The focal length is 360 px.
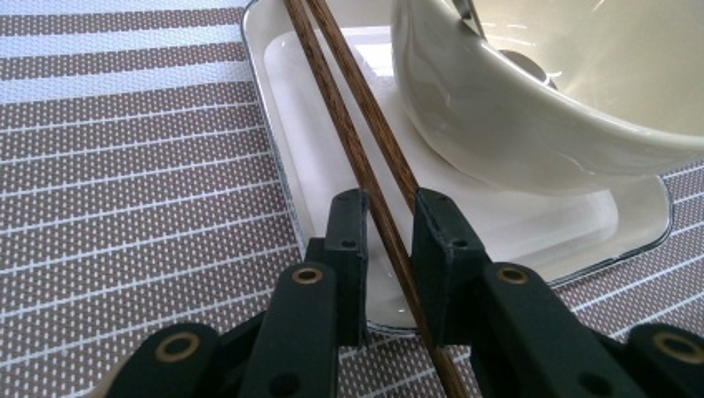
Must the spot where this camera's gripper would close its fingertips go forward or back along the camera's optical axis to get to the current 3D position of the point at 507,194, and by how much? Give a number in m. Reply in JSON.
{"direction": "forward", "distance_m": 0.034}

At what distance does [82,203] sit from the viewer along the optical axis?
0.115 metres

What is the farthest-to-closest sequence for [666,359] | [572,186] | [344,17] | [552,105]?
[344,17]
[572,186]
[552,105]
[666,359]

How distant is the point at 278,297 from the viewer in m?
0.062

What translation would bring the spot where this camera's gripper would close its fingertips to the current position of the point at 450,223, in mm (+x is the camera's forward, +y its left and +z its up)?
(-33, -12, 2)

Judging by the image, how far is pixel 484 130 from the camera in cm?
10.1

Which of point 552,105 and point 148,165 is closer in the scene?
point 552,105

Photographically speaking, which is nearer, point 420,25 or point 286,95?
point 420,25

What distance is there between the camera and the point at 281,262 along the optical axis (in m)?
0.119

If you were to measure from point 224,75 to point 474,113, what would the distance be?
105 millimetres

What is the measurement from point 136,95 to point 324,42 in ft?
0.273

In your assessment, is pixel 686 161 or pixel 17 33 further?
pixel 17 33

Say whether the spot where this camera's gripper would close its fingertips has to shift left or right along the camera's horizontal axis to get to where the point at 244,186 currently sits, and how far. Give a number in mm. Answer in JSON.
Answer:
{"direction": "left", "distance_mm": 48}

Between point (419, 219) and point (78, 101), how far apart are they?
0.434 ft

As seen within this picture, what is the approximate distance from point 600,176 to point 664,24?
86 mm

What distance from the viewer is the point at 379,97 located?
0.160 metres

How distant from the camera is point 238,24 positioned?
0.166m

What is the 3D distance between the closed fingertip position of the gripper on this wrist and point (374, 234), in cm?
0.5

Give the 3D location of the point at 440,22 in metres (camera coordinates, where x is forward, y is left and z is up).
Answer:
(0.087, -0.021, 0.043)

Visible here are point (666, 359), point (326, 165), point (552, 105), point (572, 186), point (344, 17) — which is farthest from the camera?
point (344, 17)

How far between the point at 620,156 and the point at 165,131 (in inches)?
5.67

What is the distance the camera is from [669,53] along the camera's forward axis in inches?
5.34

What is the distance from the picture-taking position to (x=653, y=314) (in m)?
0.138

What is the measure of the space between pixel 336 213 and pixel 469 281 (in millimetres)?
35

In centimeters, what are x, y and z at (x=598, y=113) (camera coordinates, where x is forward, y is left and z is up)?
(7.9, -5.4, 1.9)

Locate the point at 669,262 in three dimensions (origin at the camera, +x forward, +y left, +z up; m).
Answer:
(0.151, -0.134, -0.027)

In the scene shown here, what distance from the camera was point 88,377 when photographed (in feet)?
0.311
